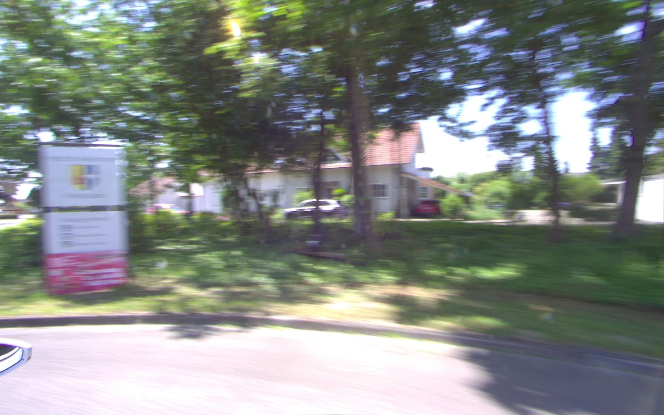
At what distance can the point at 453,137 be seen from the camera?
50.8ft

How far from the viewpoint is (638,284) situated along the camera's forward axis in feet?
15.8

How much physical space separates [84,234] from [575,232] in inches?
504

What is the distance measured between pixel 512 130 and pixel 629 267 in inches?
298

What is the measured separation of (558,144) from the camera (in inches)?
332

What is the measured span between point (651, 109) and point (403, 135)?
5541 millimetres

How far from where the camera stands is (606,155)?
52.7 meters

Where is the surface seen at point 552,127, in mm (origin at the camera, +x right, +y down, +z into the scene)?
(5445, -2067, 8407)

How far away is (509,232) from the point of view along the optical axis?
37.5 ft

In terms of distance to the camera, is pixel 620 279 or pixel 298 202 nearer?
pixel 620 279

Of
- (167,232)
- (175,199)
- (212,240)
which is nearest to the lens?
(212,240)

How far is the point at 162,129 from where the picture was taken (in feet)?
32.3

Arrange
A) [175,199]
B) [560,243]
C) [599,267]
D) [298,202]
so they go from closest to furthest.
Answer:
1. [599,267]
2. [560,243]
3. [298,202]
4. [175,199]

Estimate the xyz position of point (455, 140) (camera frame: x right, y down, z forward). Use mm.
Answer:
(5412, -3082, 14963)

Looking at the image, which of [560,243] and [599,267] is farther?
[560,243]

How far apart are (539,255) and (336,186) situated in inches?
933

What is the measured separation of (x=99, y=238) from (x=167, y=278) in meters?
1.38

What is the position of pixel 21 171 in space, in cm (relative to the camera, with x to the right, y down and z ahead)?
(-908, -118, 992)

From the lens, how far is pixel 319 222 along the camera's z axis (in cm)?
1031

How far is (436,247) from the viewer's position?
922 centimetres

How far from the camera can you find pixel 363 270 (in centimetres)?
650

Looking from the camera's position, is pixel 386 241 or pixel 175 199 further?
pixel 175 199

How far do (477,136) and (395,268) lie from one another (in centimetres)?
1097
